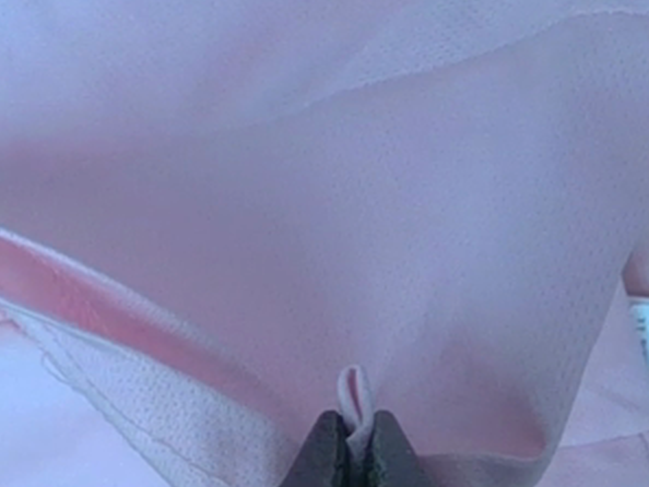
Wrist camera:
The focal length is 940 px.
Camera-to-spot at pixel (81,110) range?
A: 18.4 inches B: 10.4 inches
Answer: B: 10.4 inches
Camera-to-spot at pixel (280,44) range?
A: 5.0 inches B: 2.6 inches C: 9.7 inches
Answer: C: 9.7 inches
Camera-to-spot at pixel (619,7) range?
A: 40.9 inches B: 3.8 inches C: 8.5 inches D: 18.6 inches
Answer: C: 8.5 inches
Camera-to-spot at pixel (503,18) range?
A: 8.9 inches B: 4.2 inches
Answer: A: 8.9 inches
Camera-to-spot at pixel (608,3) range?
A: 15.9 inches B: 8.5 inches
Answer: B: 8.5 inches
